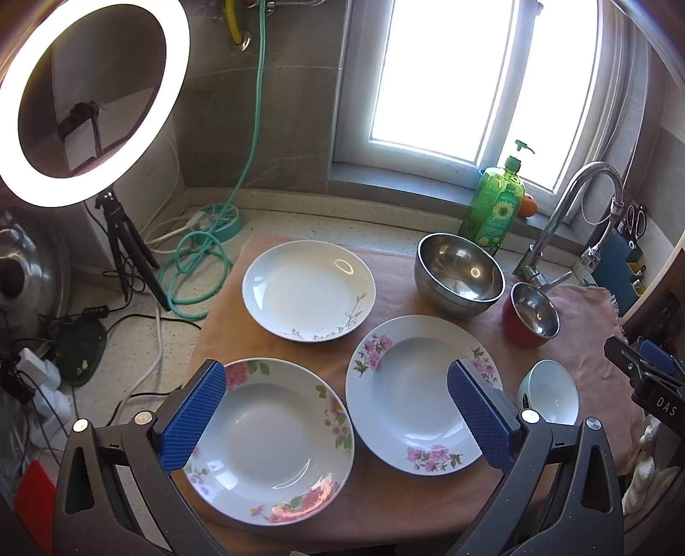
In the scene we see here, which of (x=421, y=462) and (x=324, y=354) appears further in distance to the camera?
(x=324, y=354)

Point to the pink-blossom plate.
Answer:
(411, 394)

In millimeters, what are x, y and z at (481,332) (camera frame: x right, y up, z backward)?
(220, -73, -355)

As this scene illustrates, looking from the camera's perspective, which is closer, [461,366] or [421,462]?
[461,366]

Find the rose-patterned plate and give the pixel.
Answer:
(274, 445)

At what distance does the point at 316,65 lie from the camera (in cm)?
34.6

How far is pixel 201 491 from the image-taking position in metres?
0.16

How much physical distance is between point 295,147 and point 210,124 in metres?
0.20

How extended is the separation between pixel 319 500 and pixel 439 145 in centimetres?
73.1

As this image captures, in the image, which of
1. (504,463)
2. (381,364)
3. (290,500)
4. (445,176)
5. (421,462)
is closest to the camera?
(504,463)

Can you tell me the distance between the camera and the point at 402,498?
0.20 meters

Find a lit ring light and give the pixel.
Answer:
(90,99)

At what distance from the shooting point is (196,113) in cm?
40.8

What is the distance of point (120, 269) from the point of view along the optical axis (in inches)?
12.25

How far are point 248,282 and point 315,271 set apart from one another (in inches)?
4.26

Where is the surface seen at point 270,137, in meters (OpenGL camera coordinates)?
(-0.136, 0.296, -0.458)

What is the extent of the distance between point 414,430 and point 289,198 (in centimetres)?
49.9

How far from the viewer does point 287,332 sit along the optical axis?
0.32 m

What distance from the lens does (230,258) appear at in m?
0.46

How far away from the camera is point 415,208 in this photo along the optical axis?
551mm

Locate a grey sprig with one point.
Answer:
(355, 314)
